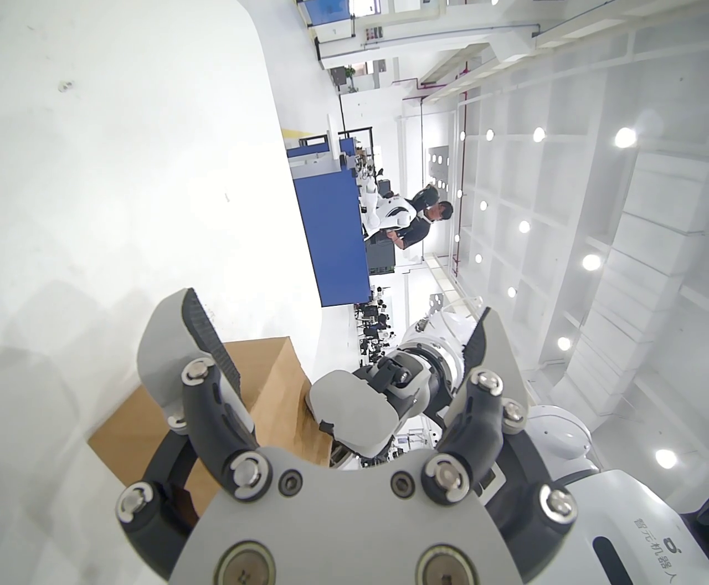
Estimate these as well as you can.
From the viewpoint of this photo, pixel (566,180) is 172 inches away.
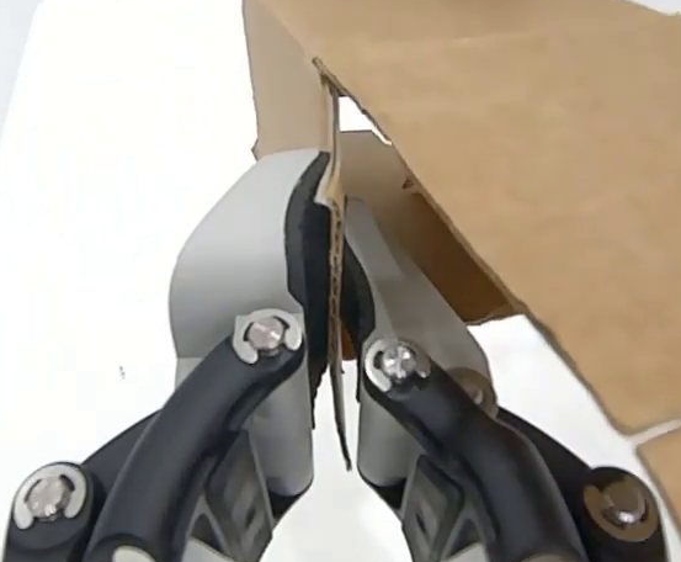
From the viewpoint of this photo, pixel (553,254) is 3 inches away.
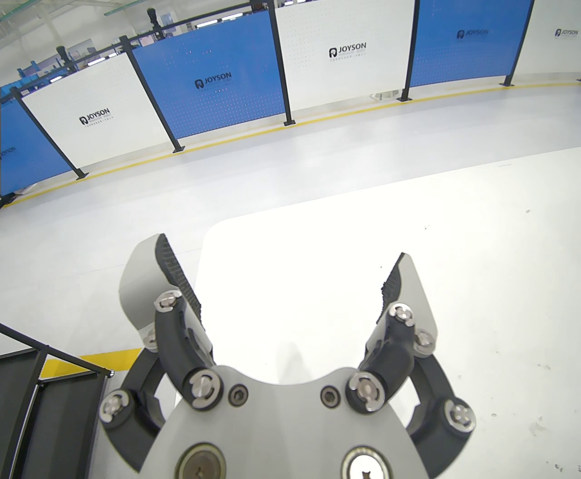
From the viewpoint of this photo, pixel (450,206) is 14 inches away.
